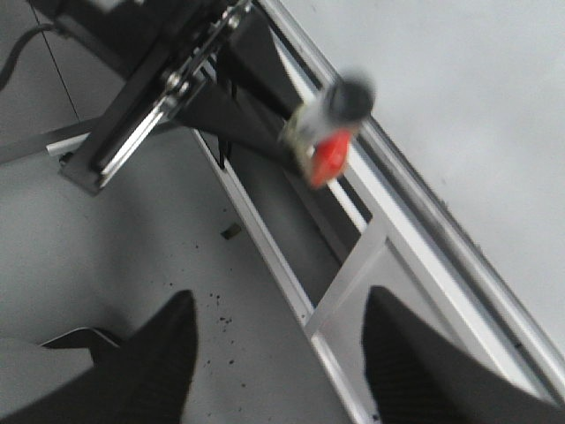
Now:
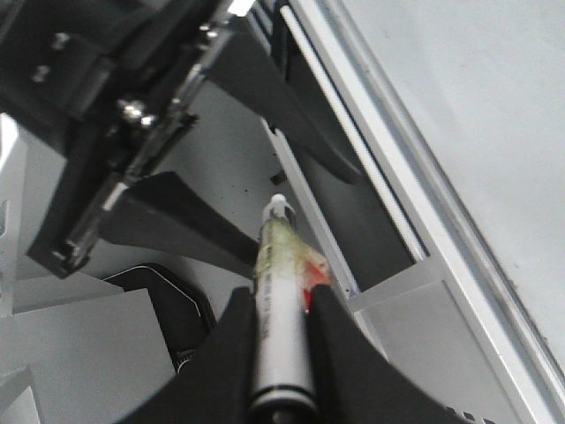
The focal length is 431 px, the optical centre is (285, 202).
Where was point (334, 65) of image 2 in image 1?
hidden
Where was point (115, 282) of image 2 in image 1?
[52, 346]
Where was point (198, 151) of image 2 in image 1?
[146, 210]
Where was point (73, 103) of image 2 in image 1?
moved
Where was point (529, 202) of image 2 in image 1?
[443, 107]
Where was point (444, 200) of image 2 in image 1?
[376, 146]
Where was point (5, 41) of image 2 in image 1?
moved
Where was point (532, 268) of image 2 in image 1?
[456, 175]
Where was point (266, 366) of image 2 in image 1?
moved
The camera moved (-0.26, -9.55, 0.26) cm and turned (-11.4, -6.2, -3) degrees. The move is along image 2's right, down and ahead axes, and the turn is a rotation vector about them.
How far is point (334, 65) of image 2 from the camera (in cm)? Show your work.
In image 1: hidden, so can't triangulate
Estimated depth ≈ 37.7 cm
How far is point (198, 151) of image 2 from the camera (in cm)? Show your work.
In image 1: (146, 210)
Lens distortion: small
Without the rotation = (146, 210) rotated by (11.4, 6.2, 3) degrees = (196, 118)
Shift in y = 118 - 151 = -33 px
Pixels from centre = 118 - 202 = -84 px
Depth = (focal length × move down - pixels from centre × move ahead) / shift = (431 × (-9.55) - (-84) × 0.26) / (-33) = (-4116.05 - (-21.84)) / (-33) = -4094.21 / (-33) = 124.1 cm
